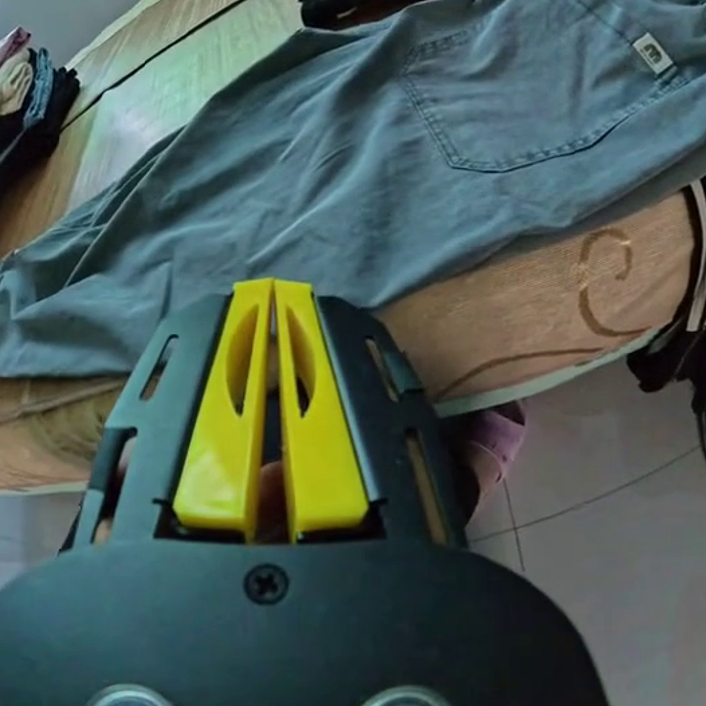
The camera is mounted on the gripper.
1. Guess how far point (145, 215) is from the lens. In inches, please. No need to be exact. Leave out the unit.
15
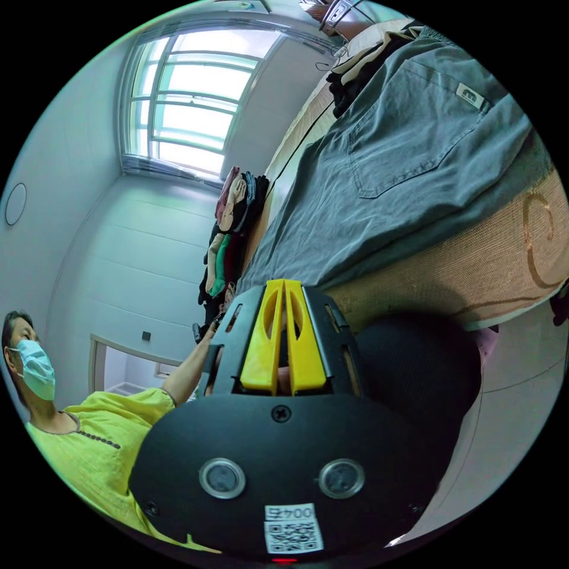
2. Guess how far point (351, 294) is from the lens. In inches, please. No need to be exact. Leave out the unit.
8
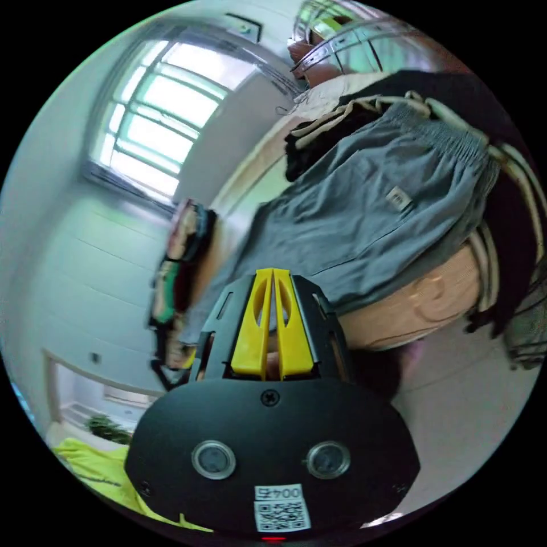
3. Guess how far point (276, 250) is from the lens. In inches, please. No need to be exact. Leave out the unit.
15
